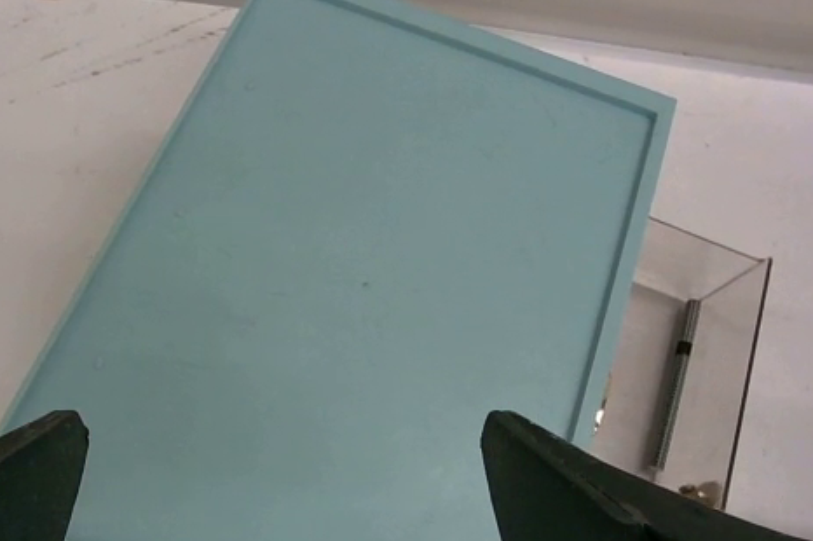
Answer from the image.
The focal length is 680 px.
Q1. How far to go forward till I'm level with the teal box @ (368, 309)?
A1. about 4.9in

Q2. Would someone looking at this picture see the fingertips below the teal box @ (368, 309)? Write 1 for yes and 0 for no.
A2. 1

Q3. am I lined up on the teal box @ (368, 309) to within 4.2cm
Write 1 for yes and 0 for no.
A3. 0

